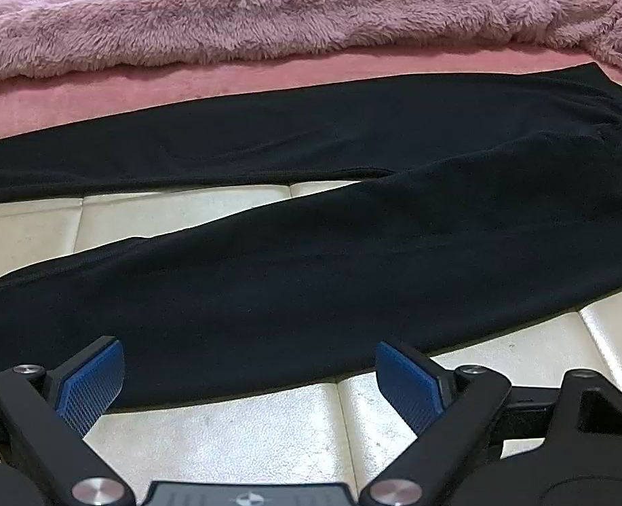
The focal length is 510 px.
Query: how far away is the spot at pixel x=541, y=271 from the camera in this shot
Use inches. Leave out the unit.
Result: 15.2
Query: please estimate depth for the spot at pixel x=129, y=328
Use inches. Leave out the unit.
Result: 13.6
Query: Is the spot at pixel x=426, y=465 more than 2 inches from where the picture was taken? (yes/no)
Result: Yes
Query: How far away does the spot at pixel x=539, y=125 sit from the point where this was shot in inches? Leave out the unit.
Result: 20.7
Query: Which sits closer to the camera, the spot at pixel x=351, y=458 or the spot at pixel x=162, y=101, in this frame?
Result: spot at pixel x=351, y=458
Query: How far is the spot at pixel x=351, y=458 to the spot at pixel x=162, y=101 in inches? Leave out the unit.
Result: 18.4
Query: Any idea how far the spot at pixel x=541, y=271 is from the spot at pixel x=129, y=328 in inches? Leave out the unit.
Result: 12.8
